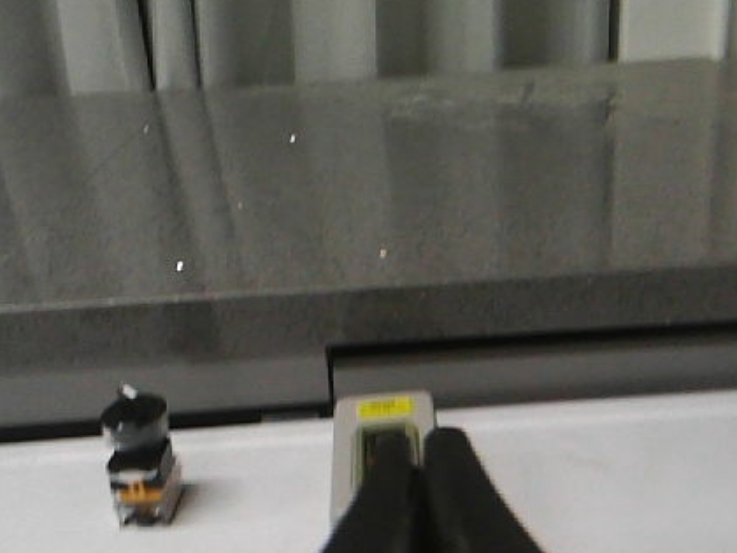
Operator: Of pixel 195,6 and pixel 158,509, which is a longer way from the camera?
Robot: Pixel 195,6
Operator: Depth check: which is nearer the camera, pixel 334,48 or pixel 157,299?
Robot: Pixel 157,299
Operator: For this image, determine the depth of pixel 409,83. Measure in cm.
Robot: 107.0 cm
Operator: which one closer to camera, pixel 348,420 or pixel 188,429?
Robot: Pixel 348,420
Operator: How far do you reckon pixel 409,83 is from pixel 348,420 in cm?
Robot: 68.5 cm
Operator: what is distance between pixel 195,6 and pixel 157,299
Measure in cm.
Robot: 69.9 cm
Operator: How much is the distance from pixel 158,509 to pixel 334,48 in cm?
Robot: 82.3 cm
